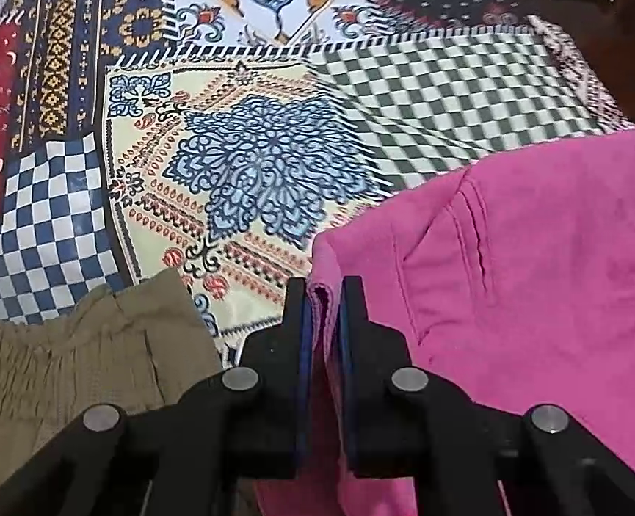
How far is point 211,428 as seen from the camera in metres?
0.07

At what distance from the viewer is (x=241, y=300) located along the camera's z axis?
255 millimetres

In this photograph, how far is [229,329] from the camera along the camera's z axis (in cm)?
25.1

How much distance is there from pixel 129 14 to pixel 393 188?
10.87 inches

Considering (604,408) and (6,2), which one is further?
(6,2)

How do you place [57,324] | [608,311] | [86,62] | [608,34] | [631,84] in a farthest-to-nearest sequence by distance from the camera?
1. [608,34]
2. [631,84]
3. [86,62]
4. [57,324]
5. [608,311]

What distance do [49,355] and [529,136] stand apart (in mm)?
412

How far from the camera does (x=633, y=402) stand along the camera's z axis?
17.2 centimetres

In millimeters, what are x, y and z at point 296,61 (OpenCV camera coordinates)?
(-19, -170, 366)

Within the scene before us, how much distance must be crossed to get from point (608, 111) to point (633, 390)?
0.35 m

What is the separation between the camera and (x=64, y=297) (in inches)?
10.67

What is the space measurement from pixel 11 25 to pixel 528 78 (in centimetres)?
50.8

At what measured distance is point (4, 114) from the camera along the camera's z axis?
29.0 centimetres

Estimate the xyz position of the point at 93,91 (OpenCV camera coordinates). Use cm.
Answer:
(-17.6, -12.3, 30.3)

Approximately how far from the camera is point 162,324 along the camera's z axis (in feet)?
0.82

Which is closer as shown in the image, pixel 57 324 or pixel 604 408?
pixel 604 408

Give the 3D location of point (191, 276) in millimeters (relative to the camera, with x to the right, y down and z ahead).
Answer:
(-75, 12, 263)

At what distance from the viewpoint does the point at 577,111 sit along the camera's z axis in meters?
0.38

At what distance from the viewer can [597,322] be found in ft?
0.67

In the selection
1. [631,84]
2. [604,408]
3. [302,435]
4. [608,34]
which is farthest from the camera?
[608,34]

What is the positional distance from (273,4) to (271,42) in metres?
0.05

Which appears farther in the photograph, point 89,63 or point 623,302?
point 89,63

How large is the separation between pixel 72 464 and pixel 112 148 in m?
0.26
